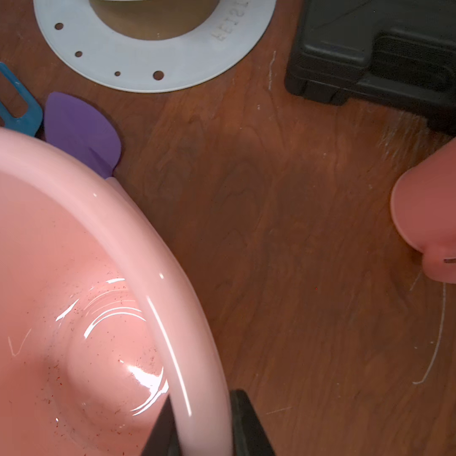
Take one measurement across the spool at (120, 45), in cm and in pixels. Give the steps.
Physical span ≈ 24.1 cm
Endpoints: (49, 45), (253, 45)
Span in pixels = 253 - 49 = 204 px
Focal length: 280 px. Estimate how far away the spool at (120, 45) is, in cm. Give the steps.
Distance from the camera = focal length * physical span / span in pixels = 280 * 24.1 / 204 = 33.1 cm
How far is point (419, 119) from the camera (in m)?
0.314
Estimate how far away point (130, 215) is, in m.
0.075
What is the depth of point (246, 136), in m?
0.314
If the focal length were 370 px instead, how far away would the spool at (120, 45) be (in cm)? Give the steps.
Distance from the camera = focal length * physical span / span in pixels = 370 * 24.1 / 204 = 43.7 cm
